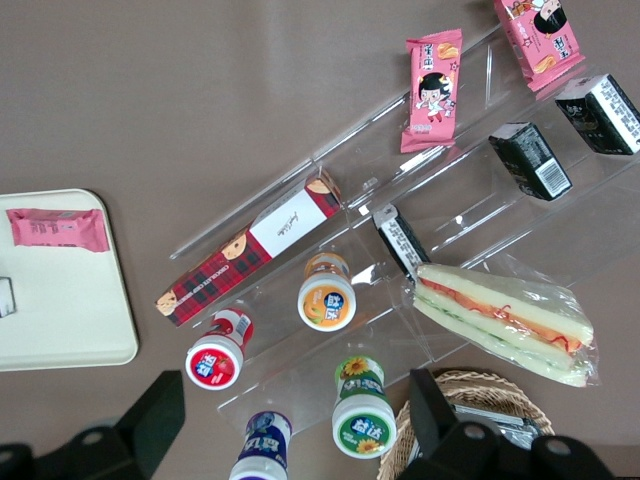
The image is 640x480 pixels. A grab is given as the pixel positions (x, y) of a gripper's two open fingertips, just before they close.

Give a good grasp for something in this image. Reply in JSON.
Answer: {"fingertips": [[524, 113], [542, 201]]}

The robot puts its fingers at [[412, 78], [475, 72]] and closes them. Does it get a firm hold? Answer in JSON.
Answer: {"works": false, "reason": "finger_hits_object"}

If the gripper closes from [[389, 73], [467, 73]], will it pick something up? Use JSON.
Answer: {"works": true}

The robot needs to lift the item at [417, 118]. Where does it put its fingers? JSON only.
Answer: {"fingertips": [[397, 95], [458, 93]]}

